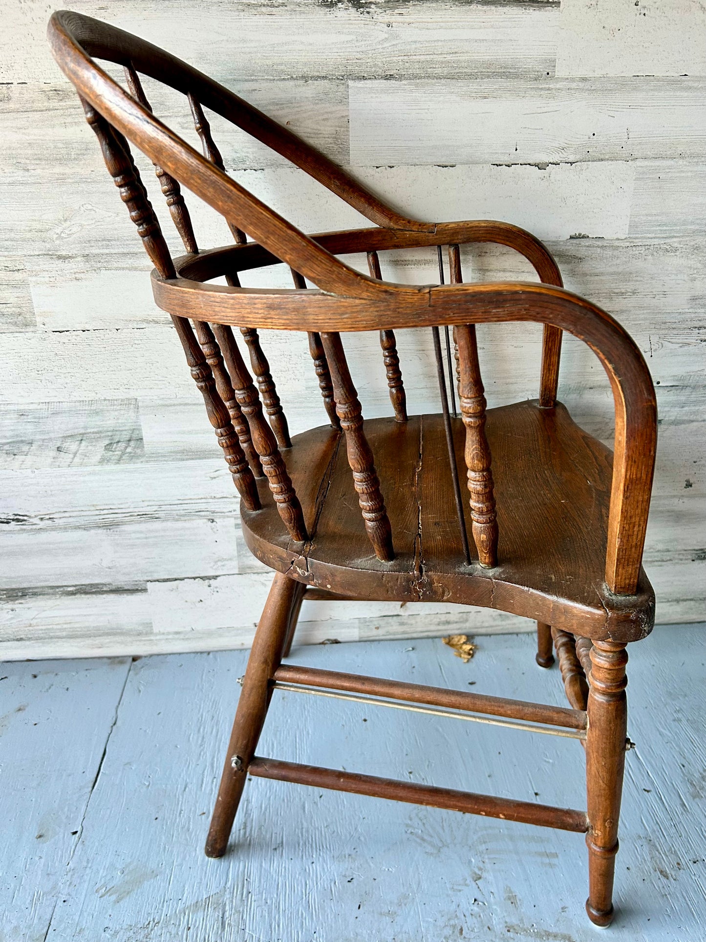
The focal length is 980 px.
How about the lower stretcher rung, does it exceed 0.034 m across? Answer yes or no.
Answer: No.
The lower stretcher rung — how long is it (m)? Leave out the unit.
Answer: 0.380
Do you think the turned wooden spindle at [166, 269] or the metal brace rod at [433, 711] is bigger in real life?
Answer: turned wooden spindle
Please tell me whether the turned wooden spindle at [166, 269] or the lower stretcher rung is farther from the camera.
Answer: lower stretcher rung
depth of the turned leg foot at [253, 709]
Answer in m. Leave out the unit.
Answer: 1.140
